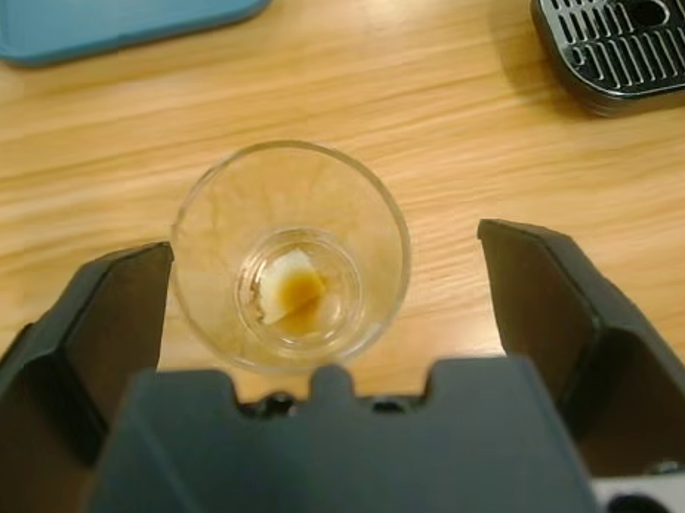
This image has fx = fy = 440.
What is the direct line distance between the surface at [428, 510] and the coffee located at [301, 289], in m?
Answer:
0.161
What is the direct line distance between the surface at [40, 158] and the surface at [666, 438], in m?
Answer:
0.261
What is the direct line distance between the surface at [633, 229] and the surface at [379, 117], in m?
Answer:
0.136
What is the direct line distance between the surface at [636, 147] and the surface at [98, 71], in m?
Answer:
0.280
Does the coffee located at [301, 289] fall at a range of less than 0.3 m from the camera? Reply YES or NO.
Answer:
YES
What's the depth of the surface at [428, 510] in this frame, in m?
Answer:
0.042
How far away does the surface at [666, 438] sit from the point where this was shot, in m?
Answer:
0.067
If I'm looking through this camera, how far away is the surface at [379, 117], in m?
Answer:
0.230
